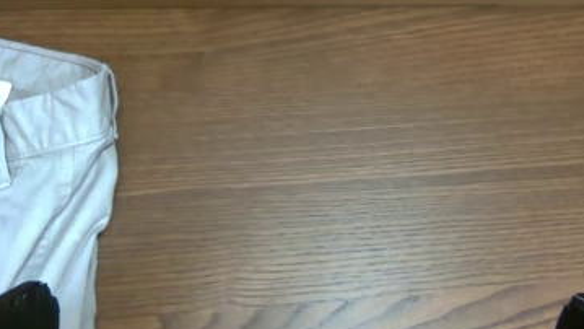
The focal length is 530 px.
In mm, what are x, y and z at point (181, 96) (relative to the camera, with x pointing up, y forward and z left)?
(56, 434, 91)

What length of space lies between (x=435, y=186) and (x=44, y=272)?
0.29m

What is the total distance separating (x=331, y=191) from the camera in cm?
42.1

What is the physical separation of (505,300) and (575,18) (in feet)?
0.94

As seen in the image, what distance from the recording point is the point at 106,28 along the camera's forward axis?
44.8 cm

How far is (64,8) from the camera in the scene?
449 mm

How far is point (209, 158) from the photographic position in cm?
42.0

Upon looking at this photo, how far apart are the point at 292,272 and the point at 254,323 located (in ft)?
0.14

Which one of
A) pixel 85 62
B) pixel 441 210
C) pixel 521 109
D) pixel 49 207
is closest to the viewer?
pixel 49 207

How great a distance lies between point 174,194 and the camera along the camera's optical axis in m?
0.41

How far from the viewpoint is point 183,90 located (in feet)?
1.43

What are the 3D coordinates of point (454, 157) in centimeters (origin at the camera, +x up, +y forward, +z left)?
(0.6, 44.0, -13.7)

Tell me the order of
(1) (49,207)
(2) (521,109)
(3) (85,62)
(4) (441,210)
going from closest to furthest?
(1) (49,207)
(3) (85,62)
(4) (441,210)
(2) (521,109)

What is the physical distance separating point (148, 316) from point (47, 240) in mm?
90

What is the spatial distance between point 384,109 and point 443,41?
0.307 ft

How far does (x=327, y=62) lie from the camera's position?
0.46 meters

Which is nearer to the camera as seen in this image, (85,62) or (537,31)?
(85,62)

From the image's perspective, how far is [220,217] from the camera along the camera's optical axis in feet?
1.33

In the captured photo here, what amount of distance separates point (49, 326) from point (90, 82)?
0.28 metres

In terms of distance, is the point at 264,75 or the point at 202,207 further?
the point at 264,75

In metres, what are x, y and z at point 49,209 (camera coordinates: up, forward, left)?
(-0.027, 0.336, 0.151)

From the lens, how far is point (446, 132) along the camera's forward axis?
446 mm

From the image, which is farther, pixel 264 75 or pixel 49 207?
pixel 264 75
